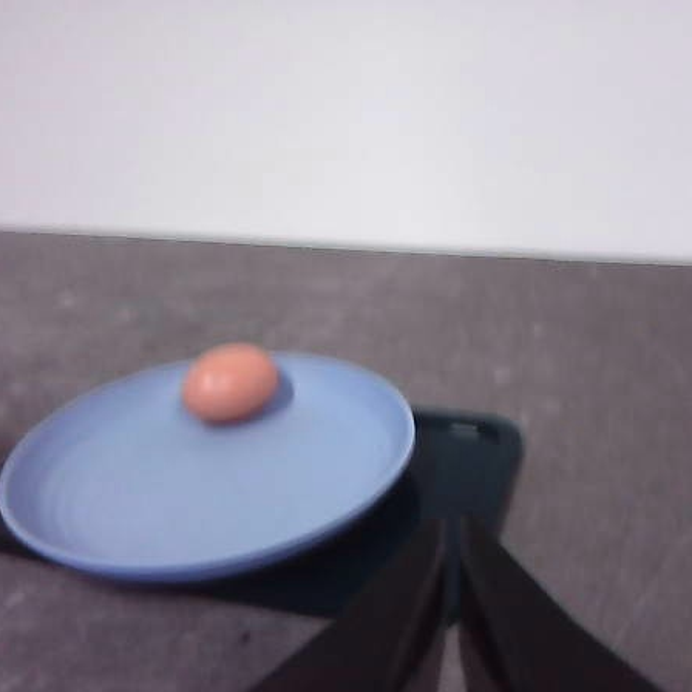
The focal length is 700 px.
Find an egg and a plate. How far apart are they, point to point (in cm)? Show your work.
Egg: pixel (230, 379), depth ≈ 40.0 cm
Plate: pixel (121, 487), depth ≈ 35.9 cm
Offset across the image ≈ 6.9 cm
Depth offset = 40.0 - 35.9 = 4.1 cm
Total distance = sqrt(offset across the image^2 + depth offset^2) = sqrt(6.9^2 + 4.1^2) = 8.0 cm
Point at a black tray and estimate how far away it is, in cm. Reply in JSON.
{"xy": [464, 462], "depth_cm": 38.5}
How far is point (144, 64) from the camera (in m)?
0.72
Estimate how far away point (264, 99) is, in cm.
71.2
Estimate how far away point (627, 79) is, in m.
0.64
